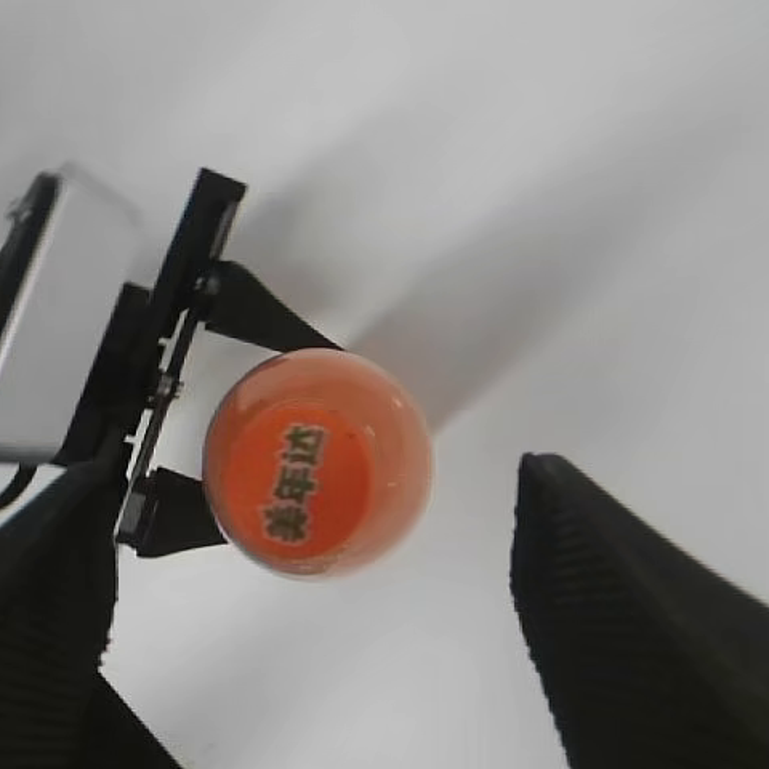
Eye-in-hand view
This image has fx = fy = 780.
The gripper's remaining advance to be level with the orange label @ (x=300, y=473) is 28 mm.
